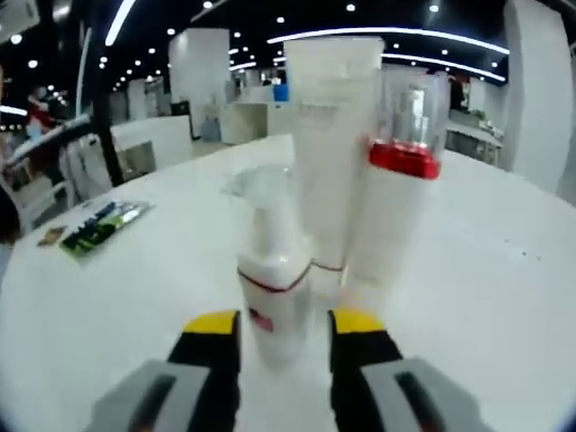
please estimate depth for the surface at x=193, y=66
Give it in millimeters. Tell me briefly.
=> The surface at x=193, y=66 lies at roughly 3334 millimeters from the camera.
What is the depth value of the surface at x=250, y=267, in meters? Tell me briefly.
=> The surface at x=250, y=267 is at a depth of 0.083 meters.
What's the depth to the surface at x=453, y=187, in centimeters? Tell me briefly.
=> Along the camera's viewing axis, the surface at x=453, y=187 is 36.9 centimeters out.
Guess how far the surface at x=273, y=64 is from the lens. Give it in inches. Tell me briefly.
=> In this image, the depth of the surface at x=273, y=64 is roughly 179.4 inches.
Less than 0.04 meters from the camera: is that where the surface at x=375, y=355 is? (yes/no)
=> no
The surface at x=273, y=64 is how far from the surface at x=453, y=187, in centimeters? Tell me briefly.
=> The estimated distance from the surface at x=273, y=64 to the surface at x=453, y=187 is 554.8 centimeters.
